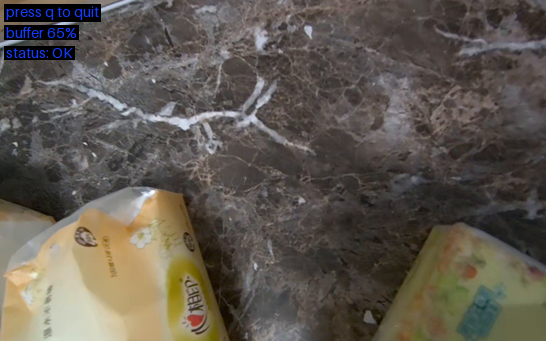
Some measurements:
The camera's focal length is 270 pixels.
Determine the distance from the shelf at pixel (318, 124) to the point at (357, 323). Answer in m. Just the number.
0.104
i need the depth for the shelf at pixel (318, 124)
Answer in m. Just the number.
0.161
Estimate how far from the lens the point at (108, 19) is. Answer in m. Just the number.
0.222
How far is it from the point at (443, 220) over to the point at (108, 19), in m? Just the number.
0.260
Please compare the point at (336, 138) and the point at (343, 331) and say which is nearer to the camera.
point at (343, 331)
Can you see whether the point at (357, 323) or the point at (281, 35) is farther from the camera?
point at (281, 35)
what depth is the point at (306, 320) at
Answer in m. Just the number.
0.140
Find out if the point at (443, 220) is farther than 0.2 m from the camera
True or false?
False
